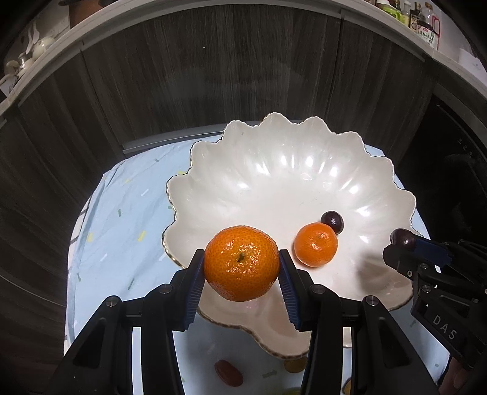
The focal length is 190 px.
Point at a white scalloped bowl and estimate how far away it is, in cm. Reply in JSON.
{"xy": [273, 176], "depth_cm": 26.2}
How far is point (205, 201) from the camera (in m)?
0.213
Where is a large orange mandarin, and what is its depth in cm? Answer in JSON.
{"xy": [240, 268], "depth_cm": 9.3}
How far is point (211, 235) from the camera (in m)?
0.200
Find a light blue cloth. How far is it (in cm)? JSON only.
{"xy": [120, 258], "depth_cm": 19.9}
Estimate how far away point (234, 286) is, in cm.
9.2
